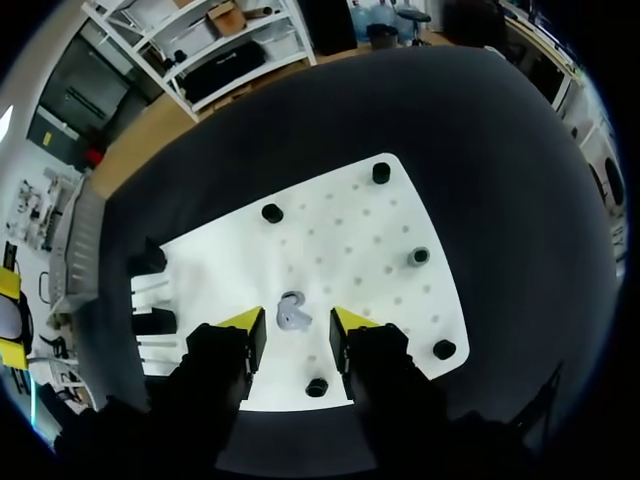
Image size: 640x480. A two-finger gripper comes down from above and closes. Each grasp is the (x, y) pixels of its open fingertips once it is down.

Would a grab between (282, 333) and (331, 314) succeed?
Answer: Yes

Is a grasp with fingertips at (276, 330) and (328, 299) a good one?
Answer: Yes

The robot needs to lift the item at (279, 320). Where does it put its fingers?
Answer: [[272, 317], [327, 296]]

